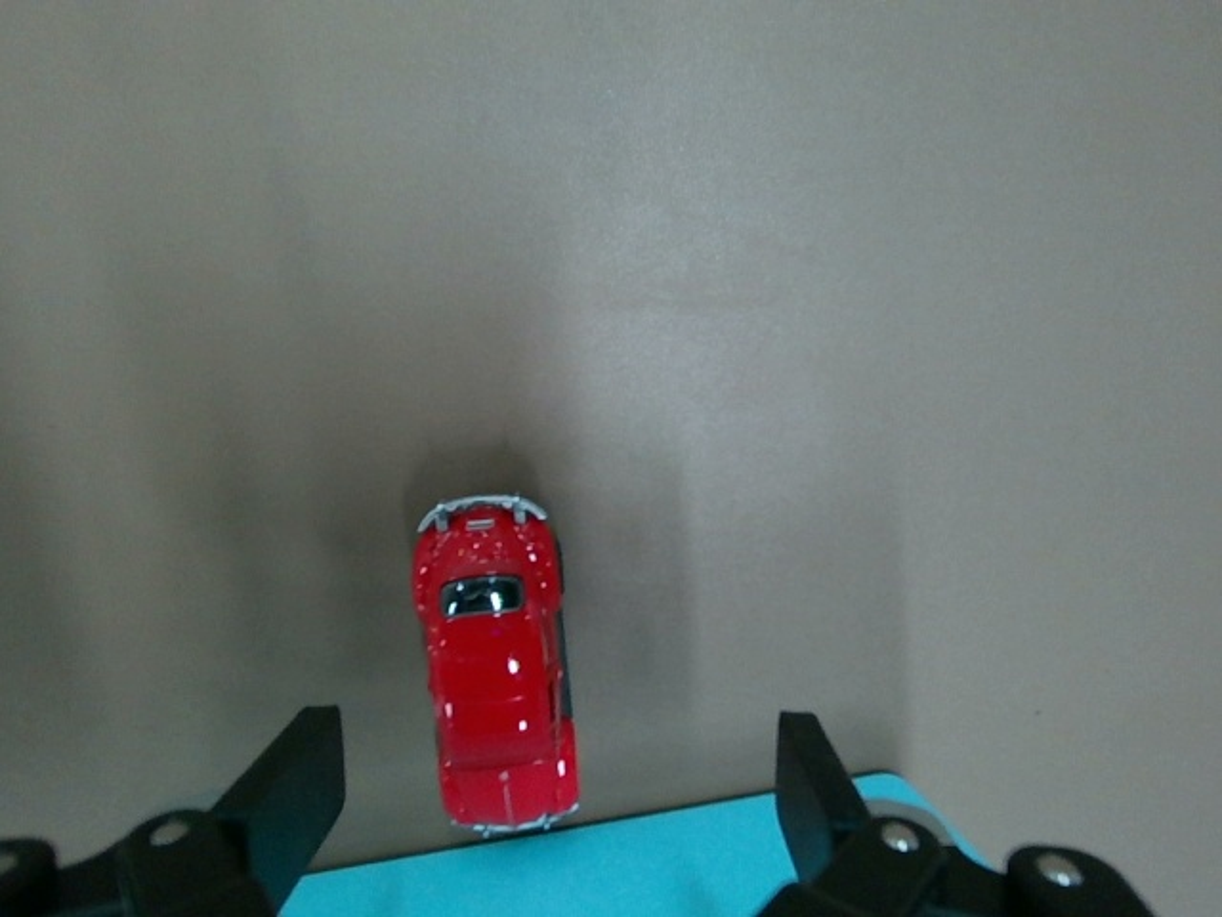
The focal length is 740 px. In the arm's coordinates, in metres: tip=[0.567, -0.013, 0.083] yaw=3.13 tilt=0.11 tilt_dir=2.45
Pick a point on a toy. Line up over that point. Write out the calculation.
Toy: pixel (485, 564)
Spot straight below the gripper: (560, 616)
Error right in the picture ≈ -0.021 m
Error up in the picture ≈ 0.019 m
Picture right, in the arm's axes = (cos(yaw), sin(yaw)) = (cos(3.13), sin(3.13)) = (-1.000, 0.012)
Picture up, in the arm's axes = (-sin(yaw), cos(yaw)) = (-0.012, -1.000)
Move = error right * picture right + error up * picture up = -0.021 * (-1.000, 0.012) + 0.019 * (-0.012, -1.000) = (0.021, -0.019) m
New position = tip + move = (0.567, -0.013) + (0.021, -0.019) = (0.588, -0.032) m
Distance to move = sqrt(0.021^2 + (-0.019)^2) = 0.028 m
Already lined up (within 0.02 m)? 0.028 >= 0.02, so no
